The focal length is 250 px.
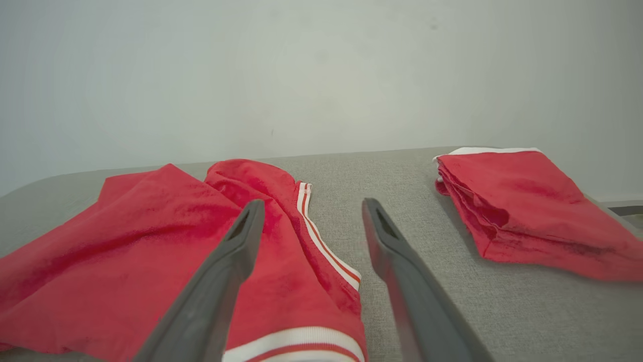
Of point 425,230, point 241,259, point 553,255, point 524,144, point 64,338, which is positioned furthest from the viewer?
point 524,144

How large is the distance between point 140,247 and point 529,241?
33.0cm

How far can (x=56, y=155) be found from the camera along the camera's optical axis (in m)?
0.661

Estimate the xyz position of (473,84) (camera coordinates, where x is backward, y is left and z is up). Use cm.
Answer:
(-54.5, -34.3, 26.1)

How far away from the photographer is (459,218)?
0.264 metres

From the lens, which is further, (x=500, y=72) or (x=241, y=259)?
(x=500, y=72)

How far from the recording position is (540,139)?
1.972 feet

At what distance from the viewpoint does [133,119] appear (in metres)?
0.607

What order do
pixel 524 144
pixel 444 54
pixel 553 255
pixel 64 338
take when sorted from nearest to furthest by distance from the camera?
pixel 64 338
pixel 553 255
pixel 444 54
pixel 524 144

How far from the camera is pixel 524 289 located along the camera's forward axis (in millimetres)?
193

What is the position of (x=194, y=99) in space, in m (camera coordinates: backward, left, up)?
(-0.580, 0.310, 0.239)

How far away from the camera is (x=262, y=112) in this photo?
592 mm

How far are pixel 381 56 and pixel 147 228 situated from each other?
1.759 ft

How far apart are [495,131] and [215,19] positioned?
69.4 cm

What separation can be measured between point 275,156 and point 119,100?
1.324 feet

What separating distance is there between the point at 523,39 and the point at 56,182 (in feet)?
3.237

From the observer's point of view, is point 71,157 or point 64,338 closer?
point 64,338

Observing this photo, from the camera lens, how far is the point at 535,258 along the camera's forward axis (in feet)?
0.637

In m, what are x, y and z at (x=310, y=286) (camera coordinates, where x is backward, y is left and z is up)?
(-0.160, 0.008, -0.058)

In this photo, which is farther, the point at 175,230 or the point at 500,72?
the point at 500,72

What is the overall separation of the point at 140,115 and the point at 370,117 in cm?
57.8

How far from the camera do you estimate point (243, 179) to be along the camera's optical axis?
0.283 metres

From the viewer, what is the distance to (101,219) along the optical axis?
215 millimetres
